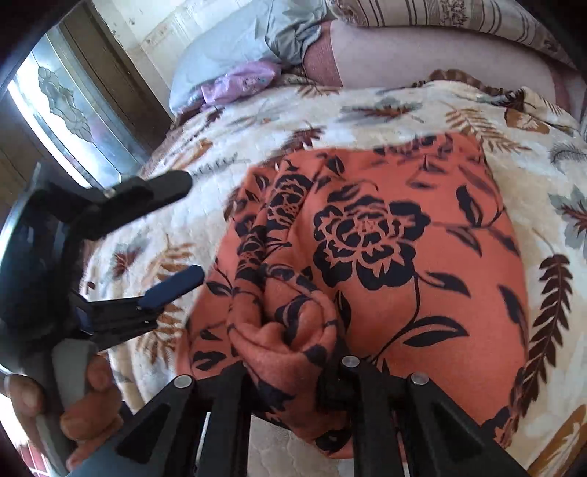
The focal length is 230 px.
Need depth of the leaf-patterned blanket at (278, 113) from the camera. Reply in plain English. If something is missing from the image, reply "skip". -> Relative to the camera, the leaf-patterned blanket at (278, 113) sits at a depth of 39.2 centimetres.
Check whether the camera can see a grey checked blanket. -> no
